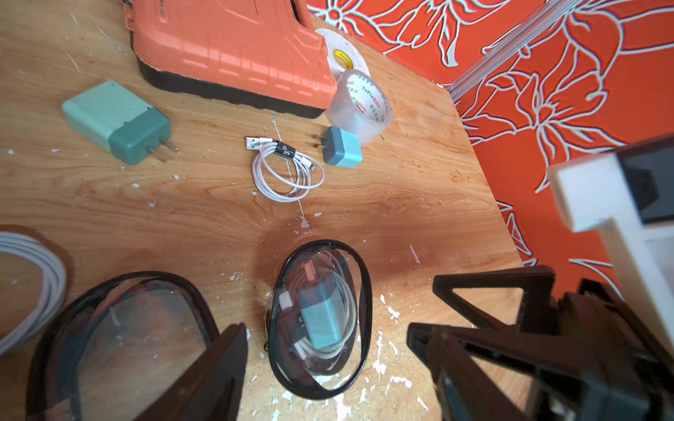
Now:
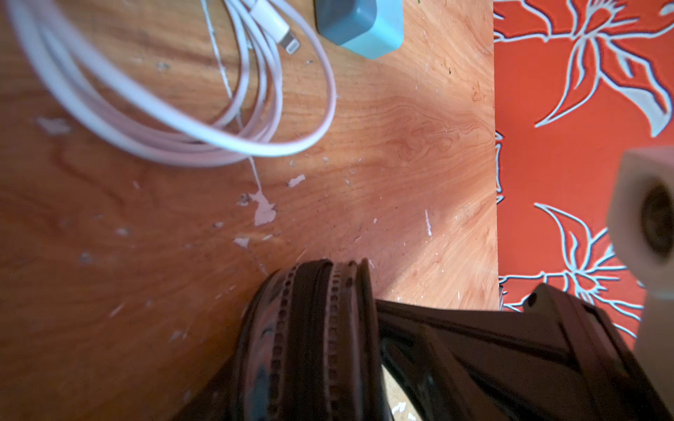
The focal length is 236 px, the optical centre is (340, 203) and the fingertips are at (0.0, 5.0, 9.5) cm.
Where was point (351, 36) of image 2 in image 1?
[337, 161]
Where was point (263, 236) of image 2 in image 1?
[304, 232]
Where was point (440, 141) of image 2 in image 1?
[418, 205]
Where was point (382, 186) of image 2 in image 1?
[367, 224]
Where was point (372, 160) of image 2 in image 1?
[358, 210]
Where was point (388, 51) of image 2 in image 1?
[357, 163]
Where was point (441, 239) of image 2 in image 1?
[433, 270]
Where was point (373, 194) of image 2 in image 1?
[361, 227]
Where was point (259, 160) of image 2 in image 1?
[302, 204]
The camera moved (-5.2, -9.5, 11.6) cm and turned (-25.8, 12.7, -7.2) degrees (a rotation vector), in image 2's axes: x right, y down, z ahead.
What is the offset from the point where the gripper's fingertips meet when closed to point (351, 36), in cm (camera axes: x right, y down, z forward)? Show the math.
Same point in image 1: (337, 161)
Lens distortion: small
With the camera's turn undone = (337, 161) rotated by (25.8, -12.7, 7.2) degrees = (291, 25)
Shift in x = 291 - 351 = -60 px
Pixels from centre = 291 - 340 = -49 px
Depth = (focal length · move right - pixels from centre · move ahead) / shift = (236 · (-5.2) - (-49) · 11.6) / (-60) = (-1227.2 - (-568.4)) / (-60) = -658.8 / (-60) = 11.0 cm
Right of the camera ≈ 0.5 cm
Down from the camera ≈ -7.3 cm
Offset = (right, down, depth) - fingertips = (0.5, -7.3, 11.0) - (0.0, 5.0, 9.5) = (0.5, -12.3, 1.5) cm
Is that point where the fingertips would close? no
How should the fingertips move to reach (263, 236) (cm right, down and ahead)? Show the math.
Same point in image 1: (304, 232)
Lens distortion: small
With the camera's turn undone = (304, 232) rotated by (25.8, -12.7, 7.2) degrees = (247, 112)
Shift in y = 112 - 236 = -124 px
Pixels from centre = 112 - 203 = -91 px
Depth = (focal length · move down - pixels from centre · move ahead) / shift = (236 · (-9.5) - (-91) · 11.6) / (-124) = (-2242 - (-1055.6)) / (-124) = -1186.4 / (-124) = 9.6 cm
Right of the camera = (x - centre x) · depth / focal length = (263 - 340) · 9.6 / 236 = -3.1 cm
Down from the camera = (y - centre y) · depth / focal length = (236 - 203) · 9.6 / 236 = 1.3 cm
Offset = (right, down, depth) - fingertips = (-3.1, 1.3, 9.6) - (0.0, 5.0, 9.5) = (-3.1, -3.7, 0.1) cm
Is that point where the fingertips would close? no
